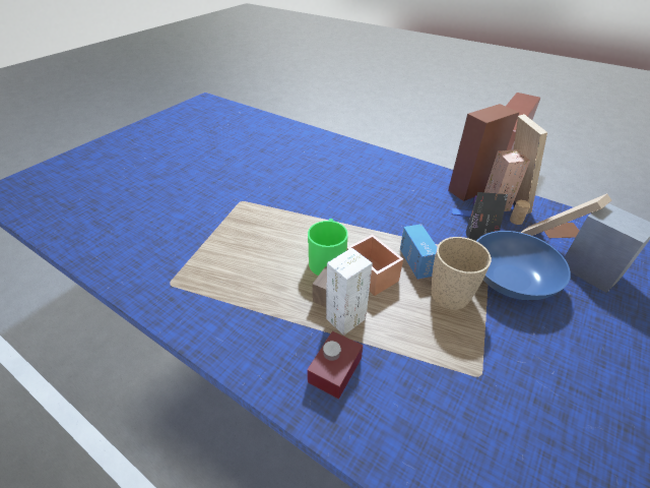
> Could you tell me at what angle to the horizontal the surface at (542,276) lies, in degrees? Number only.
35
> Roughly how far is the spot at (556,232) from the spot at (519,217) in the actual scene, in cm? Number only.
9.2
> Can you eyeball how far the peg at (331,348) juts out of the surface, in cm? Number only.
1.3
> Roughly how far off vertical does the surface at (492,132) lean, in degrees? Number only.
0
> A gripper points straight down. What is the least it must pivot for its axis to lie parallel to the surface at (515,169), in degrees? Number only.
0
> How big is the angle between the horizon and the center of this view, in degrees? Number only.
42
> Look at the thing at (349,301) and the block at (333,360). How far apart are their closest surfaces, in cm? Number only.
2.6
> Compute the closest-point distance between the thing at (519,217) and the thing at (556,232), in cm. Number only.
3.8
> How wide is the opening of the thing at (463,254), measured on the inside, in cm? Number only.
9.0
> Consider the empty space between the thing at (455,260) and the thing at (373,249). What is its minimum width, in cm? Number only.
5.9
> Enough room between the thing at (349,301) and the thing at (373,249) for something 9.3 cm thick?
no
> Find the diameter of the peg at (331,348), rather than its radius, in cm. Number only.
2.8
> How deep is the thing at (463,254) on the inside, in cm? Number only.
10.7
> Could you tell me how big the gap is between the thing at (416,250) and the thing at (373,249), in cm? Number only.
3.8
